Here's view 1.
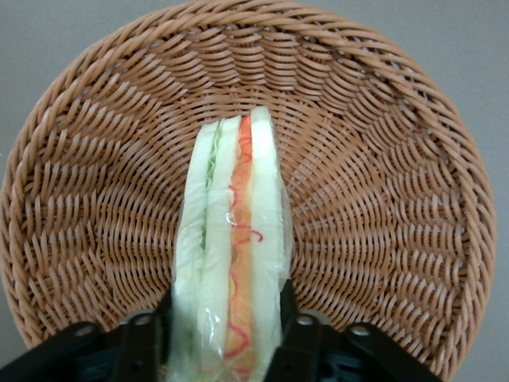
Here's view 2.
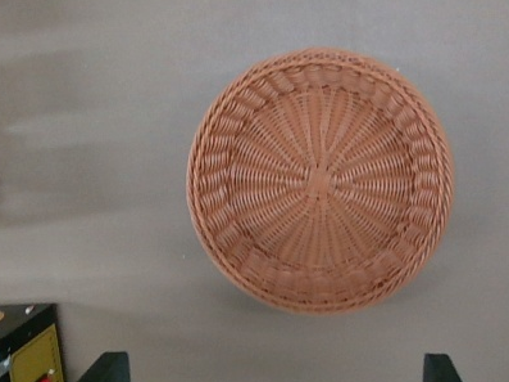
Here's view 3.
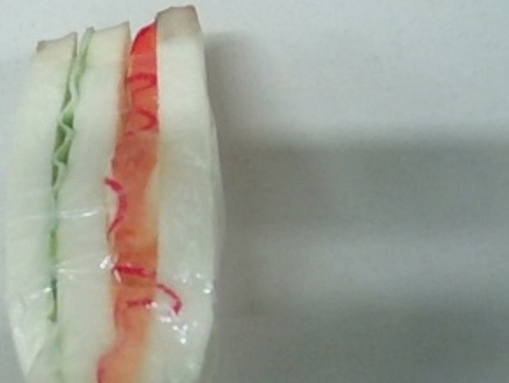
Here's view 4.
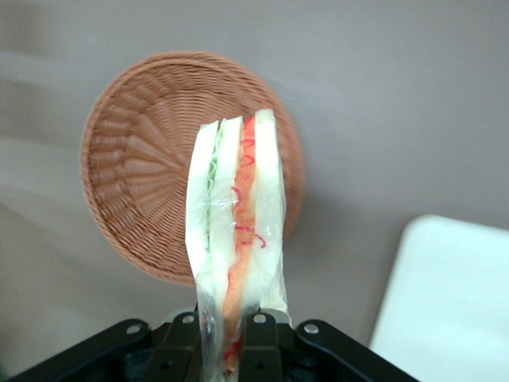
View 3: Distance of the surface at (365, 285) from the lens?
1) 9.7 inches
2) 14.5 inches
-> 1)
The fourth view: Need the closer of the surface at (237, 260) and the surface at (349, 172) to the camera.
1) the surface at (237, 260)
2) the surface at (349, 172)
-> 1)
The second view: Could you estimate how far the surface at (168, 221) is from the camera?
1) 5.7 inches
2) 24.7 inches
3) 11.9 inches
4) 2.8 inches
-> 2)
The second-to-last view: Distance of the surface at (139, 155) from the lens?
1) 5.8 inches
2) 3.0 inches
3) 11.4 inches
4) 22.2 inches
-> 1)
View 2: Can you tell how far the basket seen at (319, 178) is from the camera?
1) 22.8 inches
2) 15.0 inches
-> 1)
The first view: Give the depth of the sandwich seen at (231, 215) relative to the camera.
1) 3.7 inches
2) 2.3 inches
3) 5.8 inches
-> 3)
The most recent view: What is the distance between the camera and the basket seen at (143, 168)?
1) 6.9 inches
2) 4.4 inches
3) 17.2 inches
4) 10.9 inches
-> 3)
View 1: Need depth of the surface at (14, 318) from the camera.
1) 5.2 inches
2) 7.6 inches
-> 2)
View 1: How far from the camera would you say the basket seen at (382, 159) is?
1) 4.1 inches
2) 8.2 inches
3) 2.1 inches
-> 2)
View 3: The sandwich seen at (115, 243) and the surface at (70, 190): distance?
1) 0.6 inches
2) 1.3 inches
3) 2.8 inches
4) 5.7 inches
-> 1)
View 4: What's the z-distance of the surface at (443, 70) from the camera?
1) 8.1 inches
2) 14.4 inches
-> 2)
